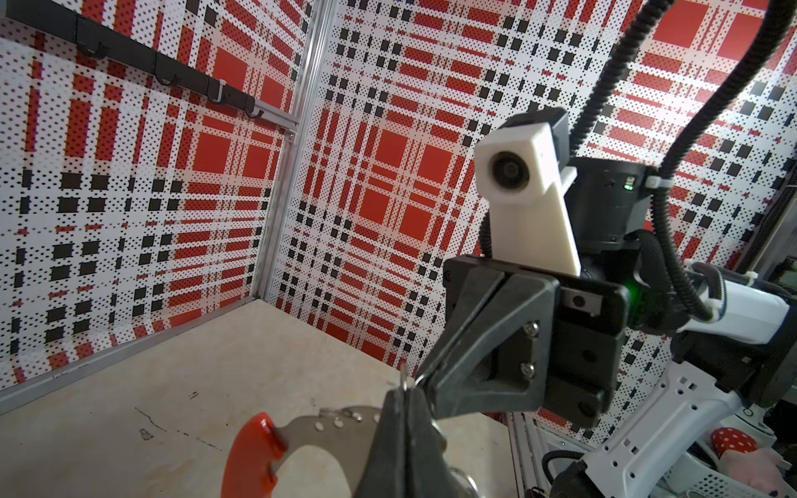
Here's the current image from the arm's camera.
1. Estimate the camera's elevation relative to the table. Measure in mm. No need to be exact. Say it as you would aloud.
four hundred twenty-four millimetres
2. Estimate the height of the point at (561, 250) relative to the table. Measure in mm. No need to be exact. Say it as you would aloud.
four hundred sixteen millimetres
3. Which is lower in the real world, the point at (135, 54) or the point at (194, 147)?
the point at (194, 147)
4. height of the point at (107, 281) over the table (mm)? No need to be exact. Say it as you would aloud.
one hundred two millimetres
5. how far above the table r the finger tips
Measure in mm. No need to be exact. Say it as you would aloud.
three hundred fifty-six millimetres
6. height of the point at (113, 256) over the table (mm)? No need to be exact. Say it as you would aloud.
one hundred forty-six millimetres
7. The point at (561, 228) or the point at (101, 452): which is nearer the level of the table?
the point at (101, 452)
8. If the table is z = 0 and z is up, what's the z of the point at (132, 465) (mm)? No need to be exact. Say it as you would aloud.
zero millimetres
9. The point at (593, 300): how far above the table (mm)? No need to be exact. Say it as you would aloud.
three hundred ninety-nine millimetres
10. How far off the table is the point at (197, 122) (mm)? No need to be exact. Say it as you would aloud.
three hundred eighty-three millimetres
